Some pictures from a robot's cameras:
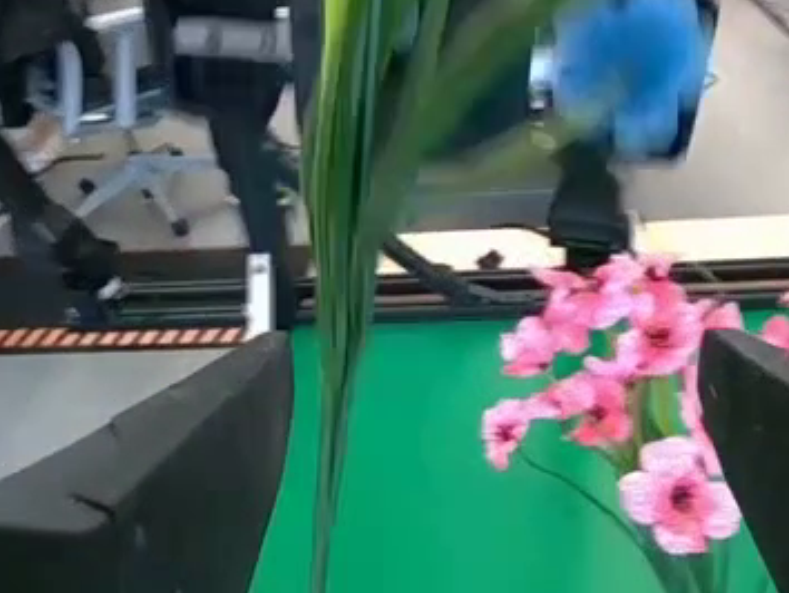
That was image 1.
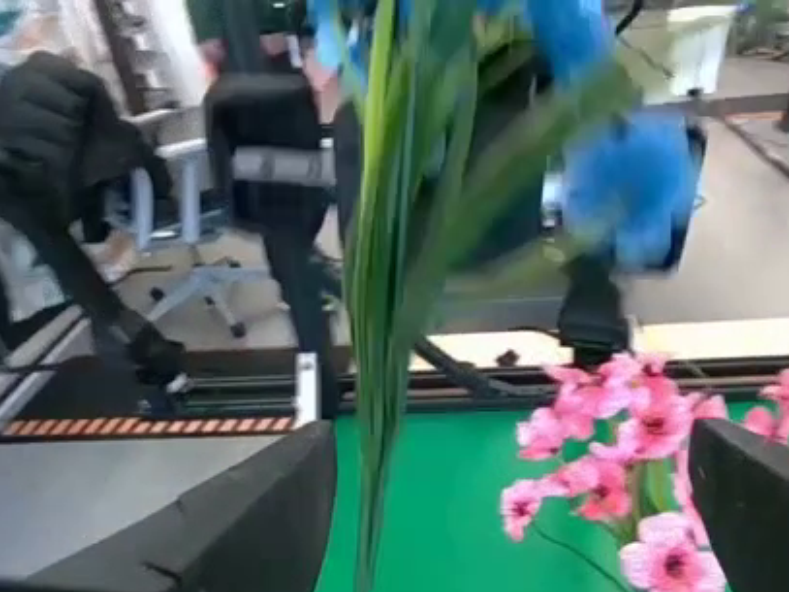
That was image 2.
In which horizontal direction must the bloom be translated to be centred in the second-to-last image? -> left
